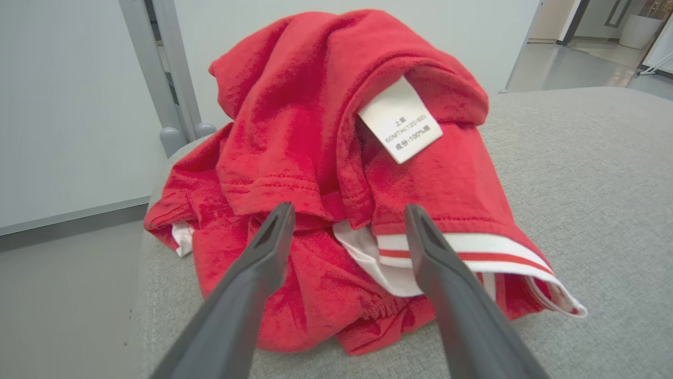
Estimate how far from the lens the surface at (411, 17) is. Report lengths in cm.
Looks like 64.2 cm.

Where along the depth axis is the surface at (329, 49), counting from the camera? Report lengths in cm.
12.9 cm, roughly.

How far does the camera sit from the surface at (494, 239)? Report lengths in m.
Looks like 0.103 m.

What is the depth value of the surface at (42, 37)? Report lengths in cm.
Around 41.1 cm.

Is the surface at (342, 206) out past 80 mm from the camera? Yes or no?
yes

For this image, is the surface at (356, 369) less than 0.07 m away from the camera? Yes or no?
no

